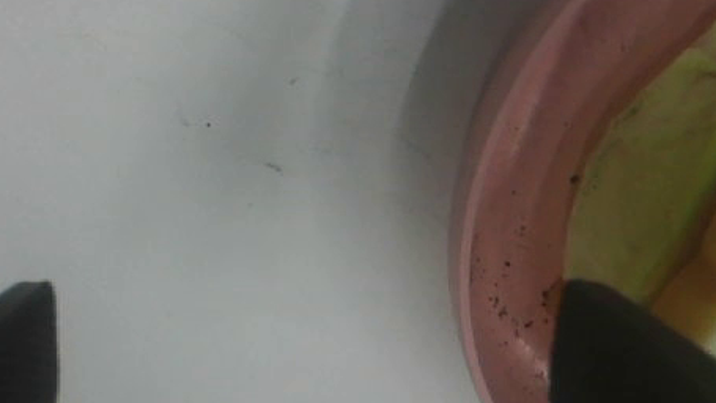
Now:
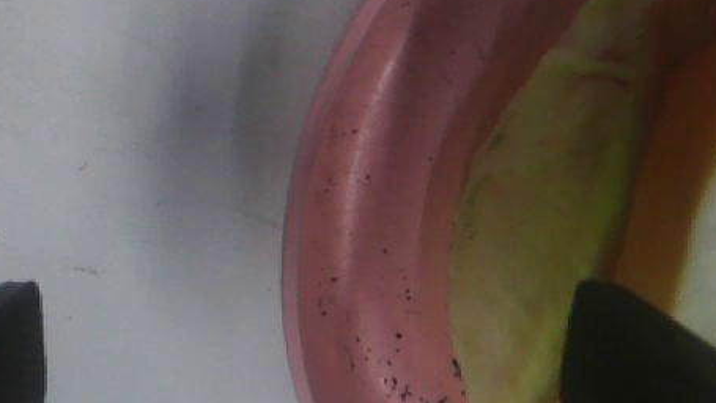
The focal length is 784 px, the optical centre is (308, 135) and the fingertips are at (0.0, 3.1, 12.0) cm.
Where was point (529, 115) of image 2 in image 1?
[660, 97]
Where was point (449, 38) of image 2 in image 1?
[603, 30]
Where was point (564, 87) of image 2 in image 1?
[691, 79]
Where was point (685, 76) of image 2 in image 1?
out of view
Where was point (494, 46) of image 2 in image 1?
[634, 41]
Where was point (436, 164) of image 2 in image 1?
[569, 128]
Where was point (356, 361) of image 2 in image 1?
[474, 277]
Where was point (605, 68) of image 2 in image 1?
out of view
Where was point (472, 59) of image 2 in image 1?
[616, 48]
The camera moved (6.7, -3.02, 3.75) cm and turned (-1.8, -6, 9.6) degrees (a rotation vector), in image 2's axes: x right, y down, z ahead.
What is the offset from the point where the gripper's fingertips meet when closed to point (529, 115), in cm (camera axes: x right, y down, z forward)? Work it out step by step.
Same point in image 1: (660, 97)
Lens distortion: small
With the camera's turn undone = (660, 97) rotated by (1.8, 6, -9.6) degrees = (751, 1)
Disparity in x = 751 - 529 = 222 px
Pixels from centre = 751 - 308 = 443 px
Depth = (focal length * move right - pixels from centre * move ahead) / disparity = (784 * 6.7 - 443 * 3.75) / 222 = (5252.8 - 1661.25) / 222 = 3591.55 / 222 = 16.2 cm
Right of the camera = (x - centre x) * depth / focal length = (529 - 308) * 16.2 / 784 = 4.6 cm
Down from the camera = (y - centre y) * depth / focal length = (115 - 135) * 16.2 / 784 = -0.4 cm
Offset = (right, down, depth) - fingertips = (4.6, -0.4, 16.2) - (0.0, 3.1, 12.0) = (4.6, -3.5, 4.2) cm
Would the fingertips close on that exact spot? no
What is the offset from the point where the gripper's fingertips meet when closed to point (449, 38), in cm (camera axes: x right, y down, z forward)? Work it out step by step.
Same point in image 1: (603, 30)
Lens distortion: small
With the camera's turn undone = (603, 30) rotated by (1.8, 6, -9.6) degrees = (677, -58)
Disparity in x = 677 - 449 = 228 px
Pixels from centre = 677 - 308 = 369 px
Depth = (focal length * move right - pixels from centre * move ahead) / disparity = (784 * 6.7 - 369 * 3.75) / 228 = (5252.8 - 1383.75) / 228 = 3869.05 / 228 = 17.0 cm
Right of the camera = (x - centre x) * depth / focal length = (449 - 308) * 17.0 / 784 = 3.1 cm
Down from the camera = (y - centre y) * depth / focal length = (38 - 135) * 17.0 / 784 = -2.1 cm
Offset = (right, down, depth) - fingertips = (3.1, -2.1, 17.0) - (0.0, 3.1, 12.0) = (3.1, -5.2, 5.0) cm
Would the fingertips close on that exact spot? no
